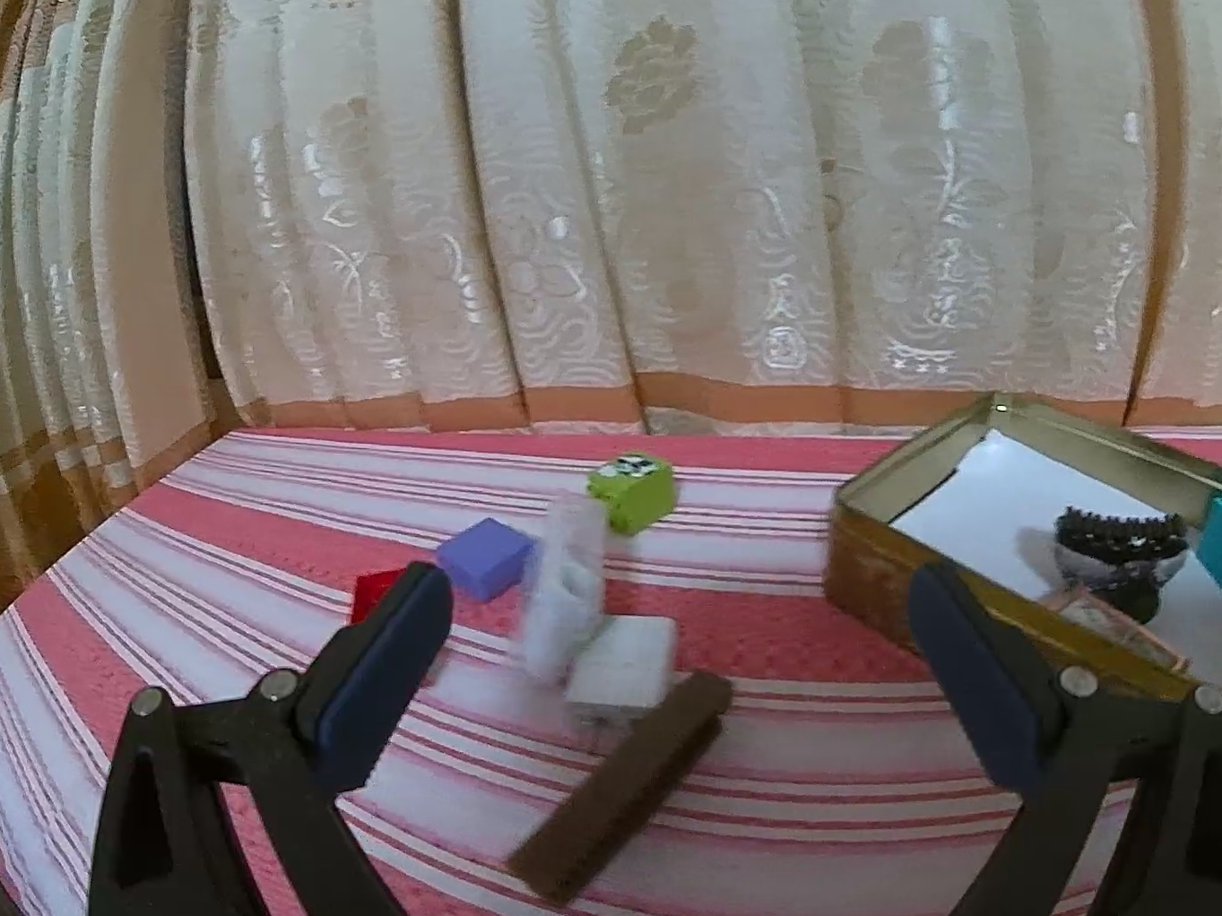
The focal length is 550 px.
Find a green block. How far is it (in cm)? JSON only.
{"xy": [633, 492], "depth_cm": 29.9}
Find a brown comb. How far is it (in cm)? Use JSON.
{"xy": [627, 783], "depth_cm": 13.7}
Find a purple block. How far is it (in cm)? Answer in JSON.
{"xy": [488, 557], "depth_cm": 25.9}
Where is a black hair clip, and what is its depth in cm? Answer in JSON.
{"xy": [1120, 550], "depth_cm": 18.0}
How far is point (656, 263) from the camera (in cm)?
39.4
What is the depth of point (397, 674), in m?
0.077
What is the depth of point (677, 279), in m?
0.391
